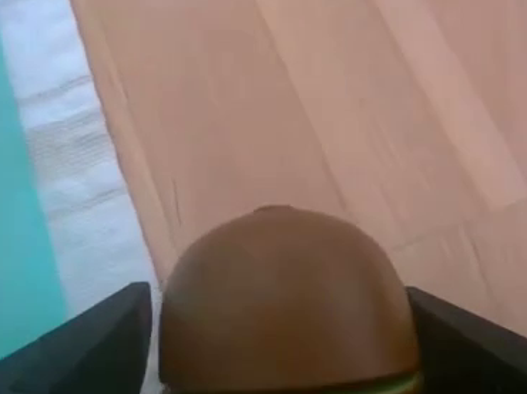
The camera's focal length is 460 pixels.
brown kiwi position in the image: <284, 319>
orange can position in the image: not in this picture
